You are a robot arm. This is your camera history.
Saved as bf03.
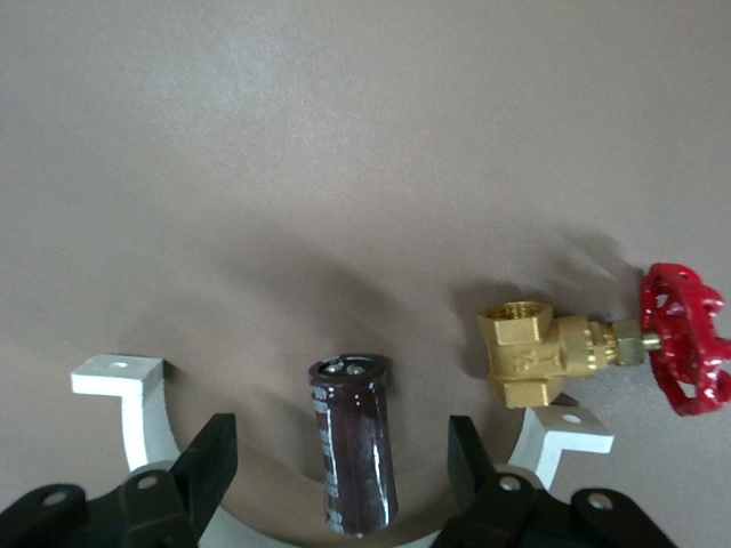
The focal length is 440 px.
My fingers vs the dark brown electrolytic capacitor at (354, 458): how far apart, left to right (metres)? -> right: 0.005 metres
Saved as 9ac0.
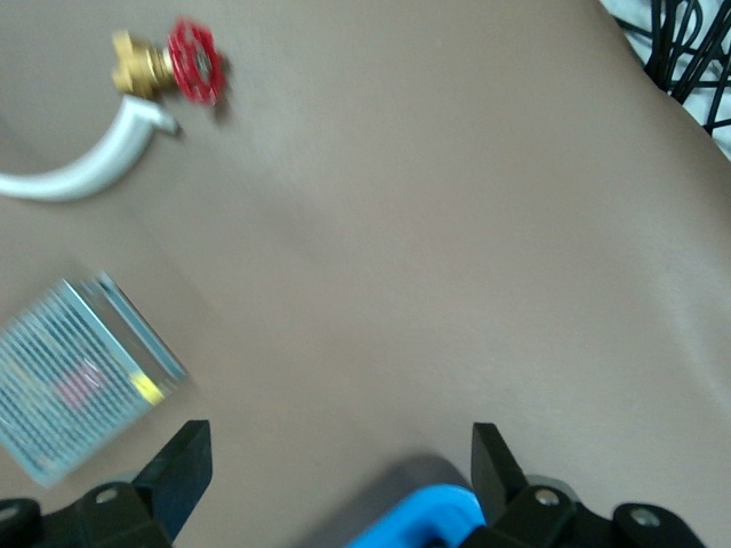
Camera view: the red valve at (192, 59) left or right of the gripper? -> left
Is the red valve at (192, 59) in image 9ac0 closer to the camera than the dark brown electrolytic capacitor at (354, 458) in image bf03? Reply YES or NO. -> NO
